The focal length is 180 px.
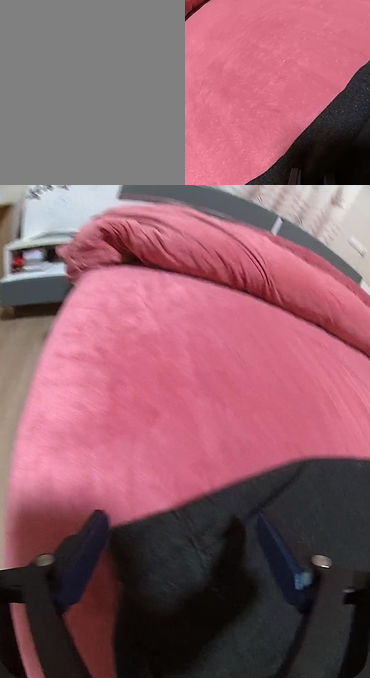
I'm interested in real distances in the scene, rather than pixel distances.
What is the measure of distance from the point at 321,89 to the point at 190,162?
143 mm

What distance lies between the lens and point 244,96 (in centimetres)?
17.7

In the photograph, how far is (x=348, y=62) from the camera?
0.153m

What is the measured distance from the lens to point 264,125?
0.150 metres

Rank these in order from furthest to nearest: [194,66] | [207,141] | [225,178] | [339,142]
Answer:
1. [194,66]
2. [207,141]
3. [225,178]
4. [339,142]

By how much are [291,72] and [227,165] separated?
0.327 ft

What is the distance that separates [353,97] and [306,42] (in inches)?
3.63

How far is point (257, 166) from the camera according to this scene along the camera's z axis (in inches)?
5.21

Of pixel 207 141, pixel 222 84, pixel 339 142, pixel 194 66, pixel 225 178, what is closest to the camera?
pixel 339 142

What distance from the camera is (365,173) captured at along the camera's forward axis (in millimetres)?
95

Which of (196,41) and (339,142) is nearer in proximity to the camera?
(339,142)

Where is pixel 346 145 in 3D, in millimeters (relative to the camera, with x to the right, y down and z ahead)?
(43, 32, 105)

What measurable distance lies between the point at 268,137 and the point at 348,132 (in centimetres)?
6.3

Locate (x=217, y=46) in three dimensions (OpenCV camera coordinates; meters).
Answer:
(-0.090, -0.069, 0.257)

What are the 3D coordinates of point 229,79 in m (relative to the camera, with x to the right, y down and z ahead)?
(-0.053, -0.015, 0.201)

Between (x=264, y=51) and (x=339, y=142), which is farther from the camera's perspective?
(x=264, y=51)

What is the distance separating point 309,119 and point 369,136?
4.7 centimetres

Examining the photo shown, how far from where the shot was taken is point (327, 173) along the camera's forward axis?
3.92 inches

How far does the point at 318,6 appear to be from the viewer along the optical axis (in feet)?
0.726

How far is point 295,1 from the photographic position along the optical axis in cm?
25.0

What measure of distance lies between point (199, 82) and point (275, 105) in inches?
4.89

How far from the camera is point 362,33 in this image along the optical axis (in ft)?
0.549

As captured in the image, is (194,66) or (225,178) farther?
(194,66)
